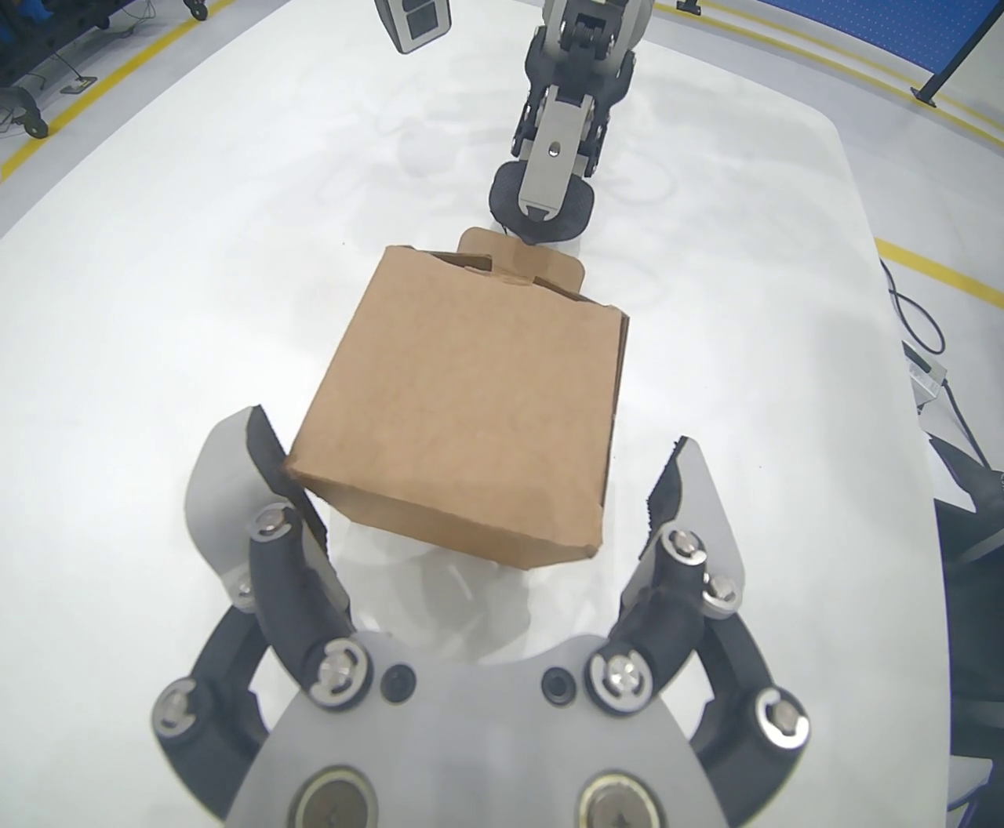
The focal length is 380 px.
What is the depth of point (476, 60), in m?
0.33
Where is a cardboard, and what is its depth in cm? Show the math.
Position in the image: (458, 421)
Endpoints: (337, 352), (612, 431)
Span in the image = √((612 - 337)² + (431 - 352)²) = 286 px
Physical span ≈ 8.0 cm
Distance from the camera = focal length × physical span / span in the image = 380 × 8.0 / 286 = 10.6 cm
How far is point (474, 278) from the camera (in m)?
0.12
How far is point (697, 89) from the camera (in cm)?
35.4
